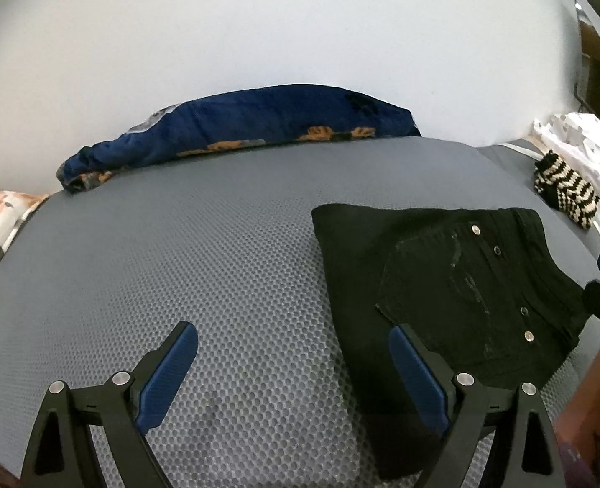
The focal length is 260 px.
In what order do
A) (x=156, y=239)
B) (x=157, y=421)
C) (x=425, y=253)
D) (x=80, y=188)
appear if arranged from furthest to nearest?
(x=80, y=188), (x=156, y=239), (x=425, y=253), (x=157, y=421)

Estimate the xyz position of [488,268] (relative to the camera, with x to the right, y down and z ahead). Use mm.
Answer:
(151, 18, 165)

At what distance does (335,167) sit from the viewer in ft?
1.352

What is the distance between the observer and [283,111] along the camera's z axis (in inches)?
17.55

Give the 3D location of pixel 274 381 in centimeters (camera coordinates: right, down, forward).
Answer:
(-1.8, 9.5, 16.1)

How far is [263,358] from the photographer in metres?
0.175

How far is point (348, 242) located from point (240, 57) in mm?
496

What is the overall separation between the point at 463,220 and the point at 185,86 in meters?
0.571

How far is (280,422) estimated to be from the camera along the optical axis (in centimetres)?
13.9

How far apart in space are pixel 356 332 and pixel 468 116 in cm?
79.8

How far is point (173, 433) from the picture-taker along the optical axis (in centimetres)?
12.5

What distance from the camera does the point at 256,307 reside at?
0.694ft

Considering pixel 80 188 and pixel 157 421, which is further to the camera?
pixel 80 188

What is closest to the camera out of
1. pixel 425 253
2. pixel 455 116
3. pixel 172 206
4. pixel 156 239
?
pixel 425 253

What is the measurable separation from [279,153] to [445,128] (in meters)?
0.525

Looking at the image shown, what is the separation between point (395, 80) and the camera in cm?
52.1

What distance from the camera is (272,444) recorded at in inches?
4.99

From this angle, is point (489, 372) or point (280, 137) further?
point (280, 137)

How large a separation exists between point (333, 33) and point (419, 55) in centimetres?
23.4

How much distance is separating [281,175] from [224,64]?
0.319 m

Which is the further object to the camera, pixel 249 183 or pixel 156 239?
pixel 249 183

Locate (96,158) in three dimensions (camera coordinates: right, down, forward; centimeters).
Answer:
(-42.3, -18.5, 39.4)

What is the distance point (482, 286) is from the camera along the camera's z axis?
0.157 m
